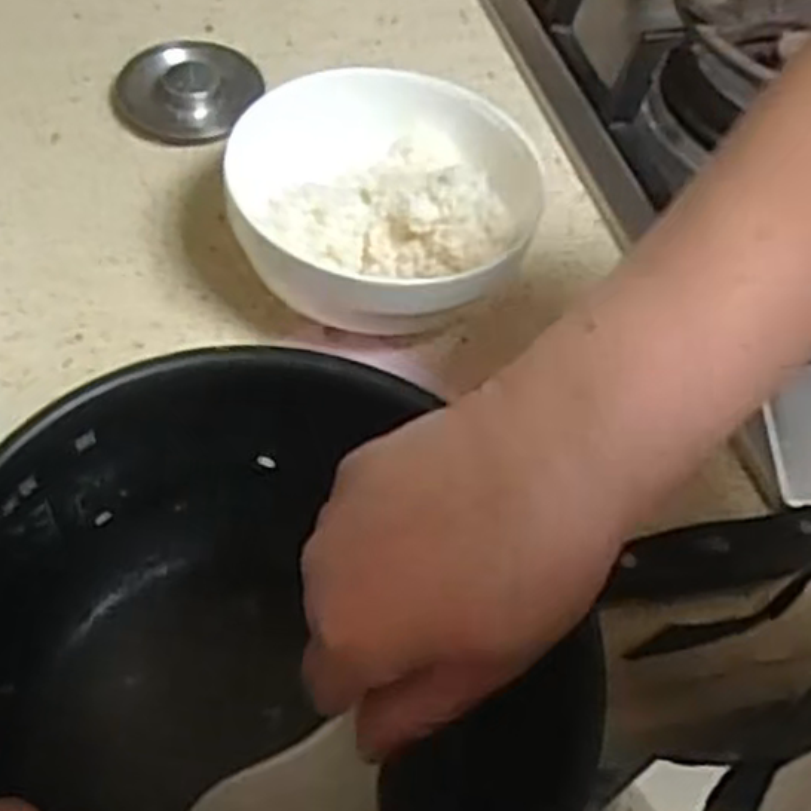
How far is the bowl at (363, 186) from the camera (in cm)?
53.9
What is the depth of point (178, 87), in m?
0.633
